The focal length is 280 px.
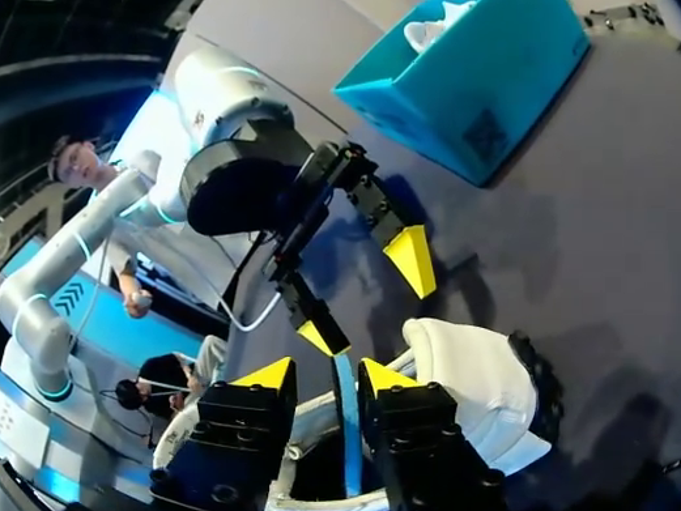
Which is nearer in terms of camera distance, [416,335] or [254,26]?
[416,335]

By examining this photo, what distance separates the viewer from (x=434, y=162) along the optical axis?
346 millimetres

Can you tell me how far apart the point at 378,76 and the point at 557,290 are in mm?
523

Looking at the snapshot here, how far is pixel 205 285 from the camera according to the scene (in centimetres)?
95.9

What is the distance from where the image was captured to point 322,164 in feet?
0.546

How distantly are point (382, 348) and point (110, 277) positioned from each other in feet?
10.534

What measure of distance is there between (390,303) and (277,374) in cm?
20.0

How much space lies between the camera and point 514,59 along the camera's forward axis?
178mm

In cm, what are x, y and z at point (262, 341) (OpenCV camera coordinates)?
(-15.2, 16.9, 50.5)

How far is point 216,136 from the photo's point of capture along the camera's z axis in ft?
0.686

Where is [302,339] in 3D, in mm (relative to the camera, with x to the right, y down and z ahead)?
(-55, 123, 391)

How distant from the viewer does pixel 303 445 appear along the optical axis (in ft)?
0.500

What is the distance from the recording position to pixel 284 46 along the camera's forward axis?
49.47 inches

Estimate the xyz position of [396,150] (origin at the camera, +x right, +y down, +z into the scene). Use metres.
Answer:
(0.100, -0.183, 0.453)

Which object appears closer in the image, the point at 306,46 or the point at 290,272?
the point at 290,272

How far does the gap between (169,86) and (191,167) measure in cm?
200.4

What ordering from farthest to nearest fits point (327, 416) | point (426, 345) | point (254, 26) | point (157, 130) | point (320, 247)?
point (157, 130)
point (254, 26)
point (320, 247)
point (327, 416)
point (426, 345)

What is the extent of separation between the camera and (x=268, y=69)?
4.469ft

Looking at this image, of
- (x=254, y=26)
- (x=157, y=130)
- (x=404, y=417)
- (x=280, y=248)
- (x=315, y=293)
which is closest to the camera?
(x=404, y=417)

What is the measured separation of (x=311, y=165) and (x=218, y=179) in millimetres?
60

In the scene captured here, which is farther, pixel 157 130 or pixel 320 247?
pixel 157 130

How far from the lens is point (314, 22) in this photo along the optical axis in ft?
3.795

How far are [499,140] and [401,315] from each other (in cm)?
20.5
